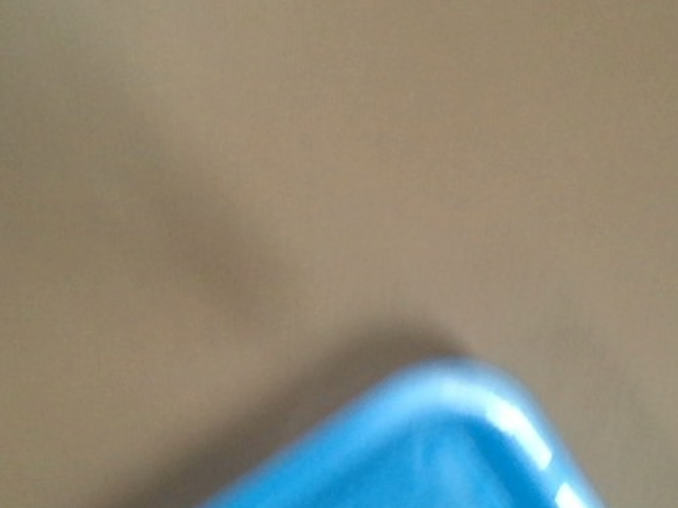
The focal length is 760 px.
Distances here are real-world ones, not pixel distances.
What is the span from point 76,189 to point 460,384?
0.143 metres

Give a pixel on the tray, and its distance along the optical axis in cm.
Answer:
[548, 471], 24.7 cm

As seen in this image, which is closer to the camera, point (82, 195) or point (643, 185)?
point (82, 195)

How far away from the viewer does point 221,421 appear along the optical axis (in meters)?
0.265

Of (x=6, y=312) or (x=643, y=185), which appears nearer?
(x=6, y=312)

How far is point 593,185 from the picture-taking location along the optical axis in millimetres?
273

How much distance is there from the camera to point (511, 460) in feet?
0.850

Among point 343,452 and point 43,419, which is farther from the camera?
point 43,419

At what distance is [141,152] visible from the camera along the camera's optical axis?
256mm

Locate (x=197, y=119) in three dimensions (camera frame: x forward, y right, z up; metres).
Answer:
(0.257, -0.048, 0.046)

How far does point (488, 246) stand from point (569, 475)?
0.082 meters

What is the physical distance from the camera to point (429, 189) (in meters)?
0.267

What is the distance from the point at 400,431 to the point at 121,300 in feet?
0.343

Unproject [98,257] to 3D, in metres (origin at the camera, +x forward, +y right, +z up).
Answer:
(0.257, -0.083, -0.001)

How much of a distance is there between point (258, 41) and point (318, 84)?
2.5 centimetres

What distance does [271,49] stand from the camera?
0.258m

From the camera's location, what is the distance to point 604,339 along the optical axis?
27.7 centimetres

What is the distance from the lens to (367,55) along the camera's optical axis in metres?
0.262
